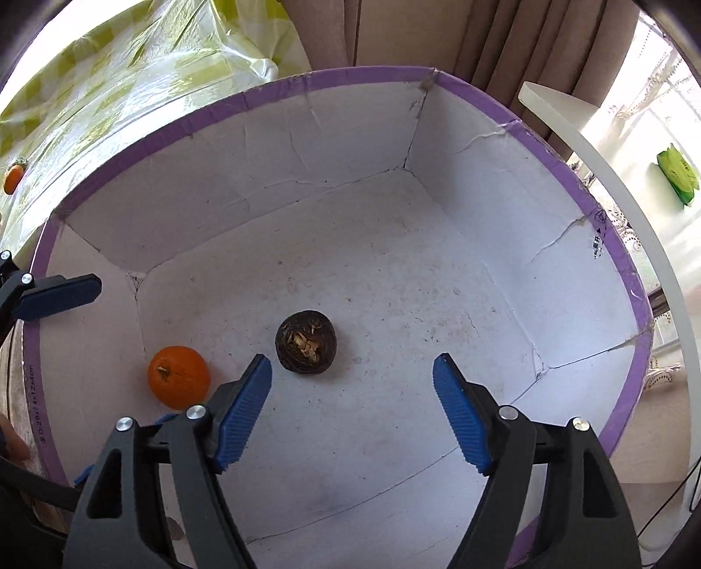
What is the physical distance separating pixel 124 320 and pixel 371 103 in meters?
0.257

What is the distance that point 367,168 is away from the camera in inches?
9.17

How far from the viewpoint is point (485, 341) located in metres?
0.189

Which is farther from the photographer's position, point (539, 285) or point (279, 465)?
point (539, 285)

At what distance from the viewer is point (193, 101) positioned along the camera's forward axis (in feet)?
0.409

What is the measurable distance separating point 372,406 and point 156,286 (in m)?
0.200

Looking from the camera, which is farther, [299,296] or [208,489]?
[299,296]

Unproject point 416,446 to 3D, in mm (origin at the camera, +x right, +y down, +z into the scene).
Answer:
(44, 107, 159)

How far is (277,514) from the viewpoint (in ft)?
0.436

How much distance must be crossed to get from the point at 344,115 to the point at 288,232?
0.340 ft

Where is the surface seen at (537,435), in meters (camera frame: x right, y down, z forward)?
(0.057, 0.045, 0.060)

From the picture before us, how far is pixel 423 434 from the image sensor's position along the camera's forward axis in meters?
0.163

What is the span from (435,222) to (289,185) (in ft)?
0.426

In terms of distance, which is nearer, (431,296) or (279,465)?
(279,465)

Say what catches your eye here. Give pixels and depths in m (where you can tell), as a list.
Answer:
- white shelf (614, 153)
- dark brown wrinkled fruit (307, 342): 0.160 m
- green packet (677, 175)

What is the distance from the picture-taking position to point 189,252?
202 millimetres

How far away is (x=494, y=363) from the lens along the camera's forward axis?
0.182 m

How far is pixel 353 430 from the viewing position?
0.531 ft
